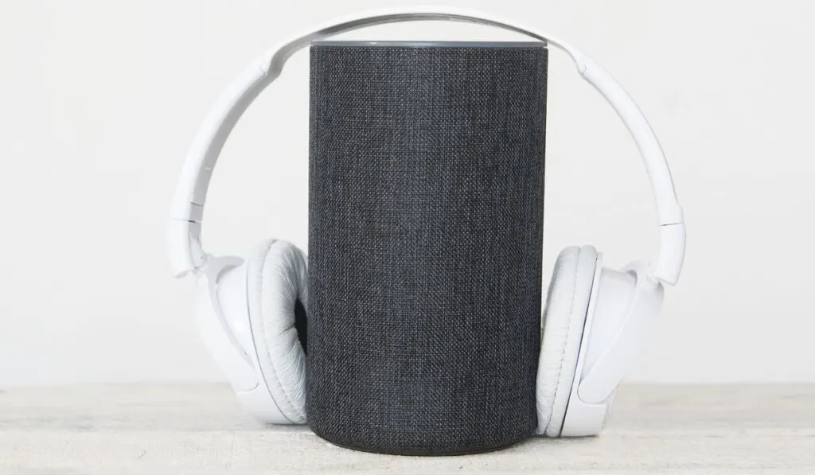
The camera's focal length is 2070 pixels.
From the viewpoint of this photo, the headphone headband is 79.7 cm away.
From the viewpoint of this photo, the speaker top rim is 75.6 cm away.
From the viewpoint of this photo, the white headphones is 80.5 cm away.
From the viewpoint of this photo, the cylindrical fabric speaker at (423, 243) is 76.2 cm away.
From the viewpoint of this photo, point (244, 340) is 79.4 cm away.
